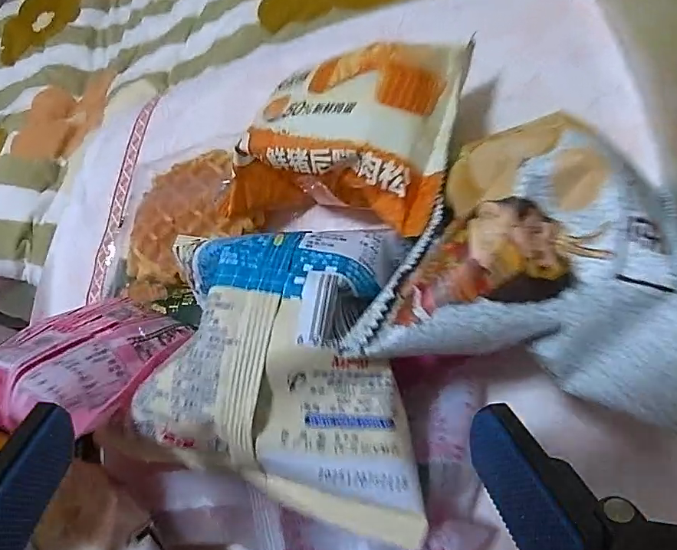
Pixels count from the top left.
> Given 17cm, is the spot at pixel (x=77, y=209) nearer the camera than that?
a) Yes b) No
b
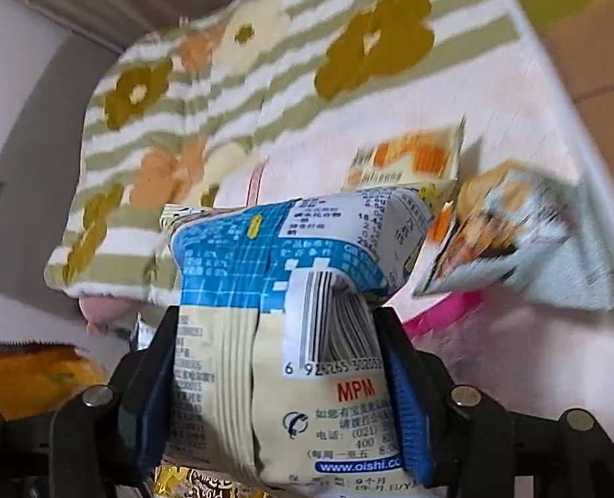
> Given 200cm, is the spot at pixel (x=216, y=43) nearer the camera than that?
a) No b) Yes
b
